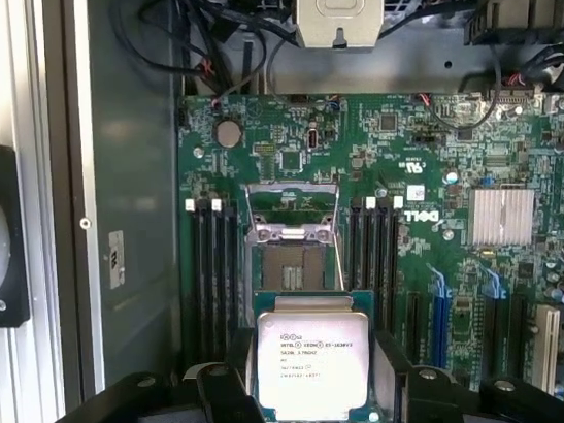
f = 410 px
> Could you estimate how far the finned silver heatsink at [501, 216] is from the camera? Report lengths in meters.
0.302 m, roughly.
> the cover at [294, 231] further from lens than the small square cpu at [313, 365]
yep
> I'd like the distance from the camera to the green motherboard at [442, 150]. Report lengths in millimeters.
Somewhere near 311 mm.
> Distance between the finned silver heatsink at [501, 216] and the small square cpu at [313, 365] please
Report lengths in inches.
Looks like 9.1 in.
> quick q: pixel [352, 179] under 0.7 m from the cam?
yep
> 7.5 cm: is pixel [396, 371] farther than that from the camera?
yep
